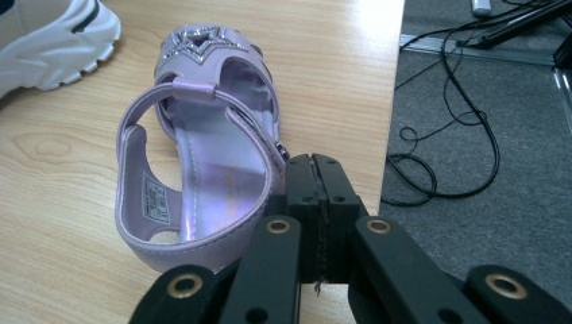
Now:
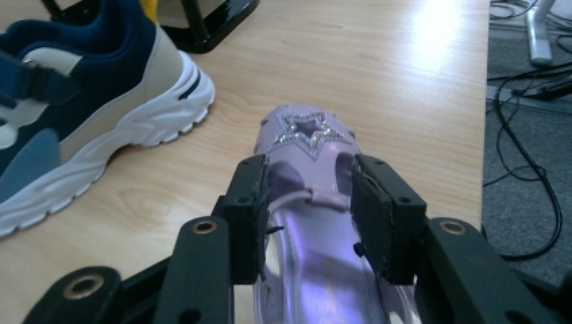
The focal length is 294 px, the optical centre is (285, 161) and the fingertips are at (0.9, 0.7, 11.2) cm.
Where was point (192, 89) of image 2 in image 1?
[89, 21]
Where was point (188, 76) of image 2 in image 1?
[81, 4]
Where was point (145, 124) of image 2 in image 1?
[34, 61]
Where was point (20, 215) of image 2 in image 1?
out of view
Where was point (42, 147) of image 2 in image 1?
out of view
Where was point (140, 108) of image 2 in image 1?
[23, 41]
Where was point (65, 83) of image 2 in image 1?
out of view
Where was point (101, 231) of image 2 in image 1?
out of view
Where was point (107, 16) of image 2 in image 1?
out of view
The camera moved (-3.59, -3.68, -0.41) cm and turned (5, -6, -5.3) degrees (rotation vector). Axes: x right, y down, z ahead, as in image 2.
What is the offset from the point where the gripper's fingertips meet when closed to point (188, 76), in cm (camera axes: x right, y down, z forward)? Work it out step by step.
Match in image 1: (81, 4)
Lens distortion: small
Without the rotation = (81, 4) rotated by (-5, 6, 5.3) degrees = (143, 29)
Shift in y = 29 - 76 = -47 px
Pixels from centre = 29 - 161 = -132 px
Depth = (focal length × move down - pixels from centre × move ahead) / shift = (294 × (-3.68) - (-132) × (-0.41)) / (-47) = (-1081.92 - 54.12) / (-47) = -1136.04 / (-47) = 24.2 cm
Right of the camera = (x - centre x) × depth / focal length = (188 - 285) × 24.2 / 294 = -8.0 cm
Down from the camera = (y - centre y) × depth / focal length = (76 - 161) × 24.2 / 294 = -7.0 cm
Offset = (right, down, depth) - fingertips = (-8.0, -7.0, 24.2) - (0.9, 0.7, 11.2) = (-8.9, -7.7, 13.0) cm
Would the fingertips close on that exact spot? no
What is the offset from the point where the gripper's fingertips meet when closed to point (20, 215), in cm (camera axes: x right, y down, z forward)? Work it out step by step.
Match in image 1: out of view, so can't triangulate
Depth by eye ≈ 19.6 cm
Right of the camera = (x - centre x) × depth / focal length = (20 - 285) × 19.6 / 294 = -17.7 cm
Down from the camera = (y - centre y) × depth / focal length = (215 - 161) × 19.6 / 294 = 3.6 cm
Offset = (right, down, depth) - fingertips = (-17.7, 3.6, 19.6) - (0.9, 0.7, 11.2) = (-18.6, 2.9, 8.4) cm
Would the fingertips close on that exact spot? no
